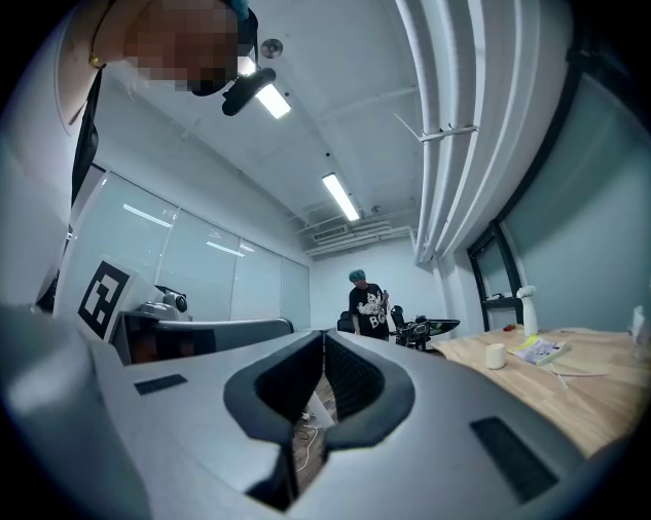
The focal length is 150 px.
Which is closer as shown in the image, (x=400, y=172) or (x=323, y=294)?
(x=400, y=172)

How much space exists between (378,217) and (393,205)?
17.13 inches

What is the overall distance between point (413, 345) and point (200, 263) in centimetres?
293.5

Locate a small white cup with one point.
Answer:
(496, 356)

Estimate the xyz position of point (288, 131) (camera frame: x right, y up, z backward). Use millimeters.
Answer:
(-515, 1772, -1733)

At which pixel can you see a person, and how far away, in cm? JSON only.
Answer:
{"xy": [367, 306], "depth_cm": 175.2}

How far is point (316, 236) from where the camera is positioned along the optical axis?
12.768 feet

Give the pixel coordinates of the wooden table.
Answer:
(573, 393)

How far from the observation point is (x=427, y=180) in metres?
1.039

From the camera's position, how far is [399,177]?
7.958 ft

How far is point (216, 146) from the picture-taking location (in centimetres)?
176.8

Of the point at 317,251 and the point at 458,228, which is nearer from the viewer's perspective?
the point at 458,228

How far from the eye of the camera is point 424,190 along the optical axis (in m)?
1.182

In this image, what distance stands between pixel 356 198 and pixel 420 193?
1272 millimetres

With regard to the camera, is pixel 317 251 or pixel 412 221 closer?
pixel 412 221

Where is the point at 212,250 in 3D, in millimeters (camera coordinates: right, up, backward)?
(-1668, 135, -2003)

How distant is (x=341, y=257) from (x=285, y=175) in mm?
2444

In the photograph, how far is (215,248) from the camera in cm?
205.1

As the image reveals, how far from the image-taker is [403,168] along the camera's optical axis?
7.307ft

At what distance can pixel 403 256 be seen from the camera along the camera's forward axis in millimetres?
3365
